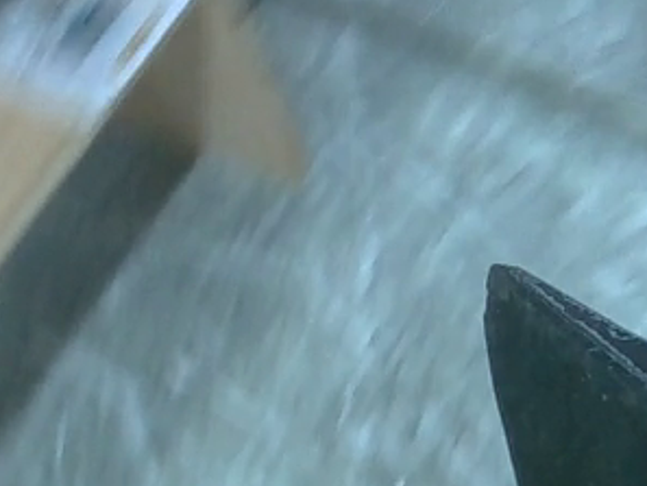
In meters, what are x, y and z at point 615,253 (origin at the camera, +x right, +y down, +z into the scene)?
(0.182, 0.006, 0.546)

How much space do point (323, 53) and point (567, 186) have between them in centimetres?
22.5

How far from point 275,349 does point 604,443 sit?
0.471 m

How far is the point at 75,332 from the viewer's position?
0.603 metres

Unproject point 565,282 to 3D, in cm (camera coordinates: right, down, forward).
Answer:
(15.0, 2.4, 54.4)

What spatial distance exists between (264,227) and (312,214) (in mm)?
36

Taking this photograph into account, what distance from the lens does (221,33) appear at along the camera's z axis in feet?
1.627

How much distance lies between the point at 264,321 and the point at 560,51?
11.62 inches

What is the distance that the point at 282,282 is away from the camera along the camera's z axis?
58.7cm

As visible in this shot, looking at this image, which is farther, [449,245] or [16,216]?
[449,245]

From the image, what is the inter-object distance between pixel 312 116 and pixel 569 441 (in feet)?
1.829

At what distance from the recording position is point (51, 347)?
23.67 inches

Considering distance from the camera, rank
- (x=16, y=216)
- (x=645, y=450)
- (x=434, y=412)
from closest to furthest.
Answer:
(x=645, y=450)
(x=16, y=216)
(x=434, y=412)

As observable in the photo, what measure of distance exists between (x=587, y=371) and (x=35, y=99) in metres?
0.371

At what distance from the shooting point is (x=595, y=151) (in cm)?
58.5

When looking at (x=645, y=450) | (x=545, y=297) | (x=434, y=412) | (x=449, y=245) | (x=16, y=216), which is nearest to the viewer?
(x=645, y=450)

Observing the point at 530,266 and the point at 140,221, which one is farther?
the point at 140,221

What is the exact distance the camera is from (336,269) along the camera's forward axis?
0.583m

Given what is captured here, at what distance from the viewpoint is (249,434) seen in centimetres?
53.9

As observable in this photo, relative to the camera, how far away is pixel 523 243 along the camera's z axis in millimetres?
564

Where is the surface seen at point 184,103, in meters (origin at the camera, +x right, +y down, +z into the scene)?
(-0.100, -0.100, 0.602)

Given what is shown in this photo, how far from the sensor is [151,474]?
540mm

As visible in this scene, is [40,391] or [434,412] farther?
[40,391]
